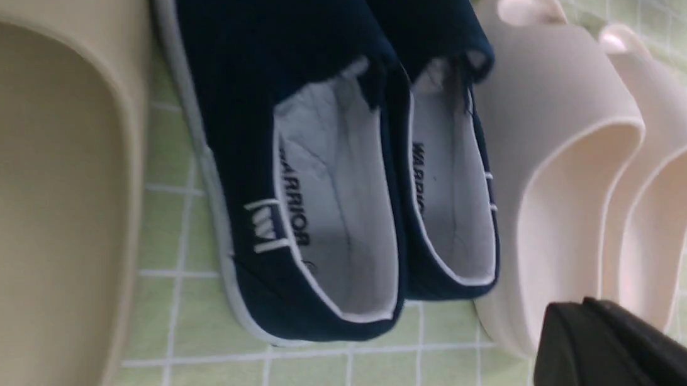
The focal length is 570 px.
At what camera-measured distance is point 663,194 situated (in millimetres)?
433

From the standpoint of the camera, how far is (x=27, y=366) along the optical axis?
0.695 feet

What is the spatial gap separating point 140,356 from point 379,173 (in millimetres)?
132

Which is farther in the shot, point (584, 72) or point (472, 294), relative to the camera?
point (584, 72)

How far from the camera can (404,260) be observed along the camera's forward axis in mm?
258

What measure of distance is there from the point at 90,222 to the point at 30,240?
2.1cm

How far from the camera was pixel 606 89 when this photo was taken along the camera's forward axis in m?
0.338

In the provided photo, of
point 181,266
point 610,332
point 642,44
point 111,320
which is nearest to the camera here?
point 610,332

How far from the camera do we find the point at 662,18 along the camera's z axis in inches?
21.21

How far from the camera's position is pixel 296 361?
28.8 cm

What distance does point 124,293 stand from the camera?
22.0 cm

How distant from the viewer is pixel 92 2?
0.200m

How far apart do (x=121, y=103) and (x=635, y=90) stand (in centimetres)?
33.7

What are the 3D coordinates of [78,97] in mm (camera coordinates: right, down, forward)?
(-107, -38, 235)

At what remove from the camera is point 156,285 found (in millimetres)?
257

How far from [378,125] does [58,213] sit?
137 mm

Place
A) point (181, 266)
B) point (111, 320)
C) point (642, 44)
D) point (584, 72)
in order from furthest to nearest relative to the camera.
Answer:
point (642, 44) > point (584, 72) > point (181, 266) > point (111, 320)

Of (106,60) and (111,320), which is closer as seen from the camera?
(106,60)

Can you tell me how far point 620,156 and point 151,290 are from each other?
0.959 feet

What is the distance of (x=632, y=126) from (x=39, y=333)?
330 mm

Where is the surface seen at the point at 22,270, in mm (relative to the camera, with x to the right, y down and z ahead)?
(-119, 29, 216)

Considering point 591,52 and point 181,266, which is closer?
point 181,266

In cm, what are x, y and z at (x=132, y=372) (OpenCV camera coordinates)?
(-9.1, 7.7, 24.7)
